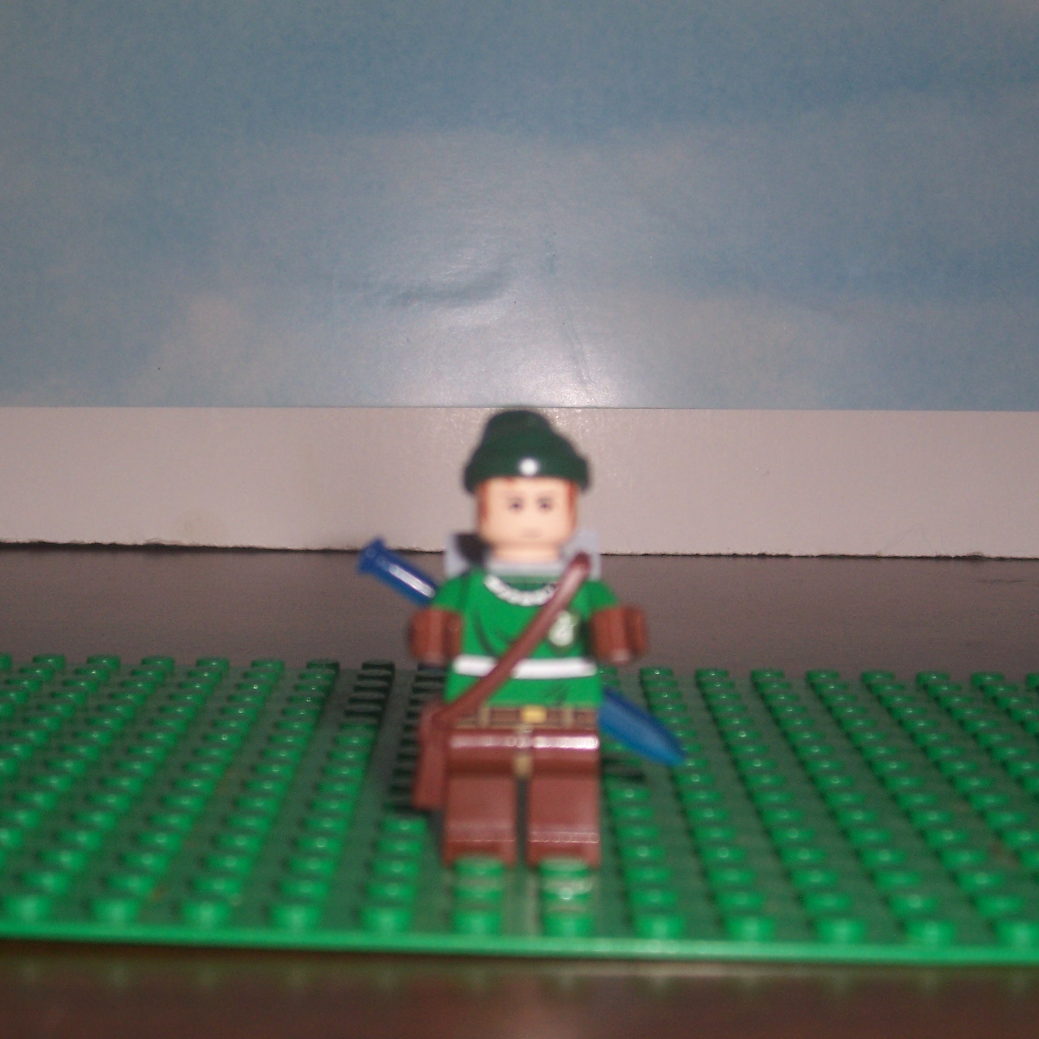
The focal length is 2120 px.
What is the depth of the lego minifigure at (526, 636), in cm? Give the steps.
Edge pixels: (520, 408), (512, 864)
True size ≈ 4.5 cm
Size in the image = √((520 - 512)² + (864 - 408)²) = 456 px
Distance from the camera = focal length × true size / size in the image = 2120 × 4.5 / 456 = 20.9 cm
